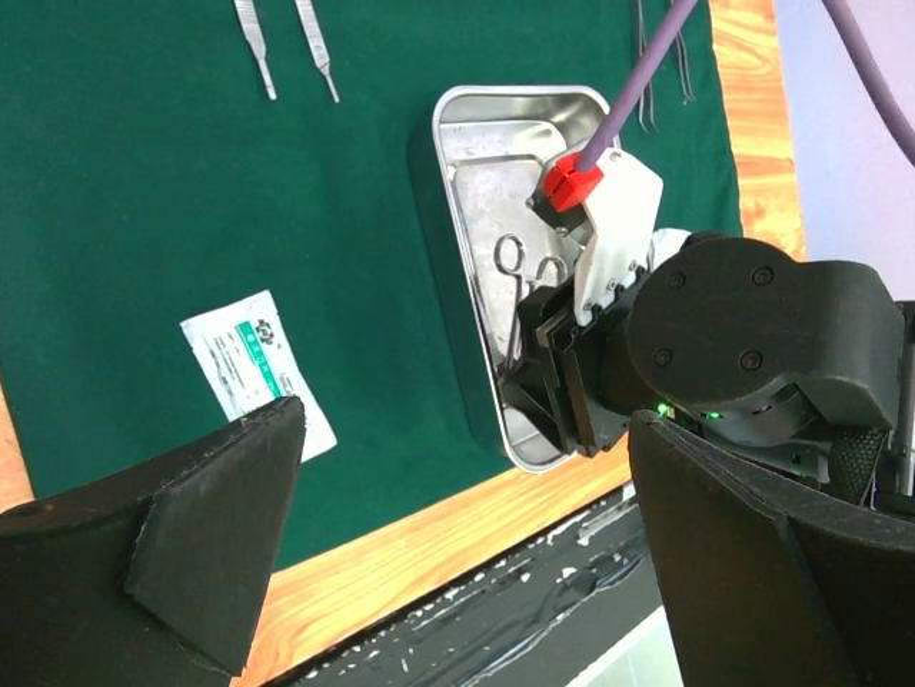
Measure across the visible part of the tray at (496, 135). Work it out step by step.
True size ≈ 22.0 cm
Edge pixels: (475, 433), (514, 86)
Size in pixels = √((514 - 475)² + (433 - 86)²) = 349 px
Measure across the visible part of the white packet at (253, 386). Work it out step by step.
True size ≈ 4.3 cm
Edge pixels: (219, 402), (296, 367)
Size in pixels = √((296 - 219)² + (402 - 367)²) = 85 px
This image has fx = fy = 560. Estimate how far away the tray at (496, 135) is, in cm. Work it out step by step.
Depth = focal length · true size / size in pixels = 560 · 22.0 / 349 = 35.3 cm
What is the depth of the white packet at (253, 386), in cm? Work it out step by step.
Depth = focal length · true size / size in pixels = 560 · 4.3 / 85 = 28.3 cm
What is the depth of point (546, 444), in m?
0.37
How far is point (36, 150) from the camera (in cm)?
24.2
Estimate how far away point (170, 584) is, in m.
0.09
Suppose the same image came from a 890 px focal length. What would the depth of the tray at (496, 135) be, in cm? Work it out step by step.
Depth = focal length · true size / size in pixels = 890 · 22.0 / 349 = 56.1 cm
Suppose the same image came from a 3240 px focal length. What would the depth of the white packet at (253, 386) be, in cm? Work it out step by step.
Depth = focal length · true size / size in pixels = 3240 · 4.3 / 85 = 163.9 cm
